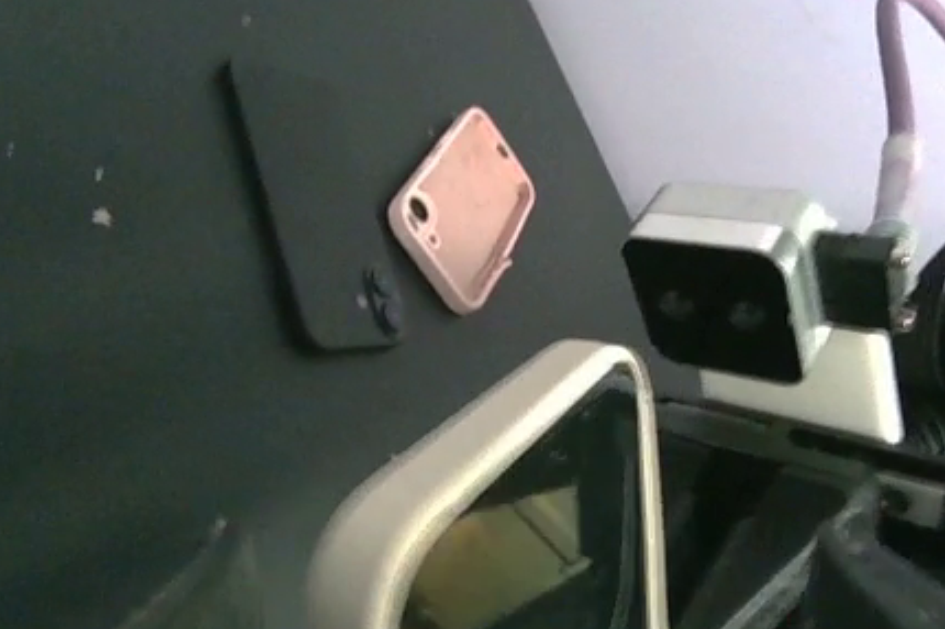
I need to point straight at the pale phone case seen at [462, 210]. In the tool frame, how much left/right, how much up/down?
left by 4.3 cm, down by 11.1 cm

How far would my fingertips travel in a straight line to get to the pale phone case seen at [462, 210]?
42.4 cm

